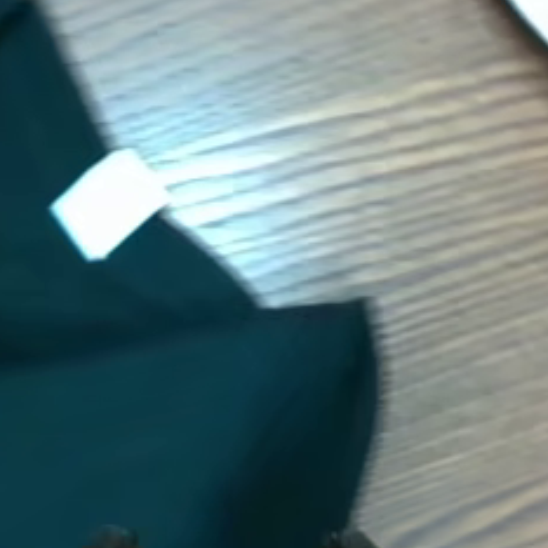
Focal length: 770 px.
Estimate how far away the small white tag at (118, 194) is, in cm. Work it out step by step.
True size ≈ 4.0 cm
Opposite edges: (68, 237), (147, 170)
Size in the image = √((147 - 68)² + (237 - 170)²) = 104 px
Distance = focal length × true size / size in the image = 770 × 4.0 / 104 = 29.6 cm
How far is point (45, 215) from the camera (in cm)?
29.6
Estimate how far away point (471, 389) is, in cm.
29.4
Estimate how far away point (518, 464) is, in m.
0.292
